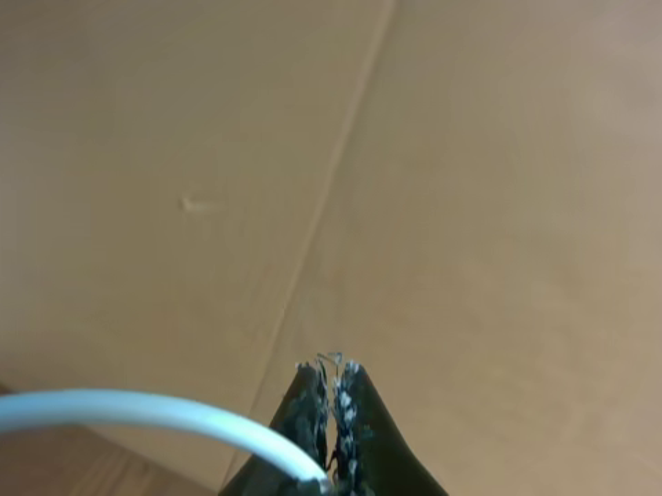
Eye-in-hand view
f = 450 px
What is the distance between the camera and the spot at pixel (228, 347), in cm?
45.3 centimetres

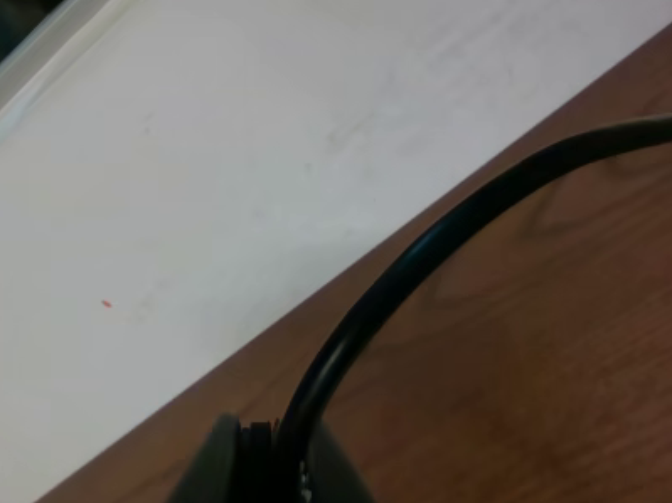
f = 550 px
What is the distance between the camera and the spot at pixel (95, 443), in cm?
63.1 centimetres

